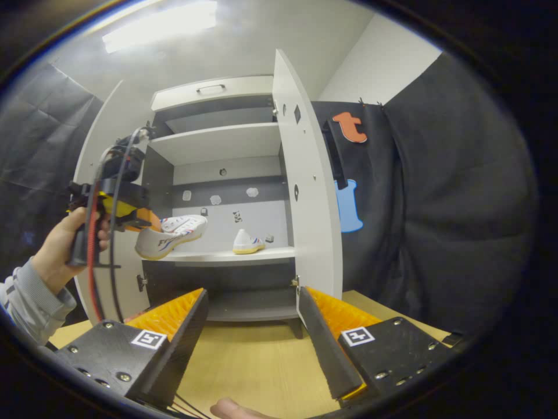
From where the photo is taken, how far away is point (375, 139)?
987mm

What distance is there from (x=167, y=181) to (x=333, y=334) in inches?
32.20

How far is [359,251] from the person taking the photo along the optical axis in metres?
0.94

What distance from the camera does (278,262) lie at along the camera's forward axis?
0.73 meters

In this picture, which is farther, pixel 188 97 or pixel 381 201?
pixel 381 201

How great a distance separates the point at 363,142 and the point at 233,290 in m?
1.15

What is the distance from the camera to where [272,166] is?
805 millimetres

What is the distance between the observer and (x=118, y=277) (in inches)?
12.10

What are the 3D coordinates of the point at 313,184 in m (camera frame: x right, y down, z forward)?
(0.057, -0.047, 0.298)

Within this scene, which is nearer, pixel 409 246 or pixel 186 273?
pixel 186 273

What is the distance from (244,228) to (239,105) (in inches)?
22.54

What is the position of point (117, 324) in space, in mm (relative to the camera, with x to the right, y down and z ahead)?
(-82, 70, 51)

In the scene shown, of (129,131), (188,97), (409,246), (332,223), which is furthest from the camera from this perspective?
(409,246)

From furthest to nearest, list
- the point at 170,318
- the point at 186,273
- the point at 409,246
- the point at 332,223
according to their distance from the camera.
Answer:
the point at 409,246 > the point at 186,273 > the point at 332,223 > the point at 170,318

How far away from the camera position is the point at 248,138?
0.63 m

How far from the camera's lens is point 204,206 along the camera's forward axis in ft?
2.47

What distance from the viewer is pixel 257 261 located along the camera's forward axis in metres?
0.72

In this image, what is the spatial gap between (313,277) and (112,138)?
60.2cm

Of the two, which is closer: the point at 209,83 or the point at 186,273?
the point at 209,83

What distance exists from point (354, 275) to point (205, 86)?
4.084ft

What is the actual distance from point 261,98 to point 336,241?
638 millimetres

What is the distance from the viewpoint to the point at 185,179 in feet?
2.48

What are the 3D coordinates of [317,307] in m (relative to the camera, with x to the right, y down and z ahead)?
(0.030, 0.077, 0.113)
